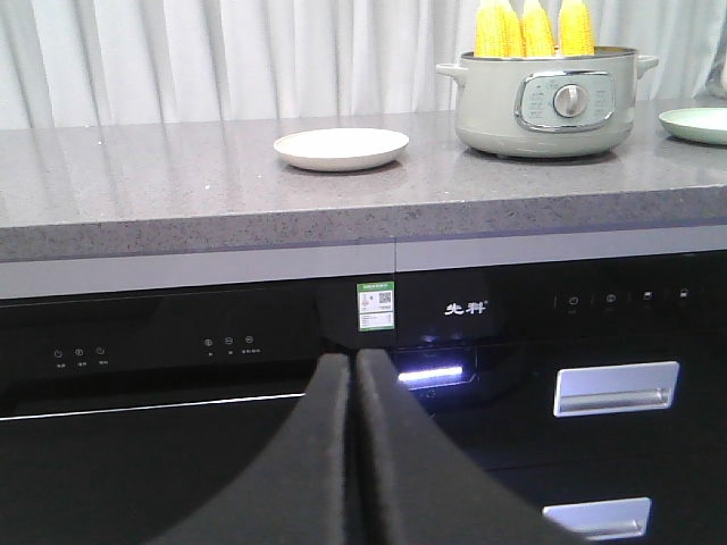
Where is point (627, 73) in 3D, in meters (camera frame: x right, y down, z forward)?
(0.352, -0.225, 0.721)

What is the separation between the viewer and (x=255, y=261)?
64.4 centimetres

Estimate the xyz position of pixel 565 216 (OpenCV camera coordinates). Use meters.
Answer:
(0.242, -0.038, 0.637)

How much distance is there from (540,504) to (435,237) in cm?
45.7

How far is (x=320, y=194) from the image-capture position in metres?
0.67

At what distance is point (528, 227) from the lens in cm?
64.1

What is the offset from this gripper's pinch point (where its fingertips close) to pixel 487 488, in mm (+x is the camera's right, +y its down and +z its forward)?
(17, 0, -50)

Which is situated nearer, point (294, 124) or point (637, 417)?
point (637, 417)

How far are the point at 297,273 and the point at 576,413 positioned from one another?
0.43 metres

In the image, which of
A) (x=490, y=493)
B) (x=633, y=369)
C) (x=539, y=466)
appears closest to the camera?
(x=490, y=493)

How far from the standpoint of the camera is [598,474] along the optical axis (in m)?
0.81

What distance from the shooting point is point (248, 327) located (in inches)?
26.62

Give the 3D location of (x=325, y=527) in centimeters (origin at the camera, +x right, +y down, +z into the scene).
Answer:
(-0.3, 2.9, 6.0)

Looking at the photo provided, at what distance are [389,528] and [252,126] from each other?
3.635ft

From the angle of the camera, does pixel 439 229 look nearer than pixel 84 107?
Yes

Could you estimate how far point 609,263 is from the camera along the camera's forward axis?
67.9cm

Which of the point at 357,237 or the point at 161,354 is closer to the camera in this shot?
the point at 357,237

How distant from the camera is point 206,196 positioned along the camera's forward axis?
0.68 meters

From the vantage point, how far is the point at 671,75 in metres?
1.22

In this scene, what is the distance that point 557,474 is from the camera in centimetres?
80.2

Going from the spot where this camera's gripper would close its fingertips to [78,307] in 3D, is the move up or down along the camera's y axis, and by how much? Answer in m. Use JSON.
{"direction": "down", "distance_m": 0.035}

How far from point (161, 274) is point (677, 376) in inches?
26.41

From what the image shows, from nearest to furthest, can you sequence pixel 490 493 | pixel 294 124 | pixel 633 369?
pixel 490 493, pixel 633 369, pixel 294 124

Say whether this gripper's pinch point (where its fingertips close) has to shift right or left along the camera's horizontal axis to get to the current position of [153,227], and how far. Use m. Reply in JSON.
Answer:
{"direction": "left", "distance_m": 0.214}

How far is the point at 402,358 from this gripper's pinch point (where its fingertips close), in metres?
0.60

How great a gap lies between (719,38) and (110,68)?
125.5cm

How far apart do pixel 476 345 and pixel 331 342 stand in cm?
18.4
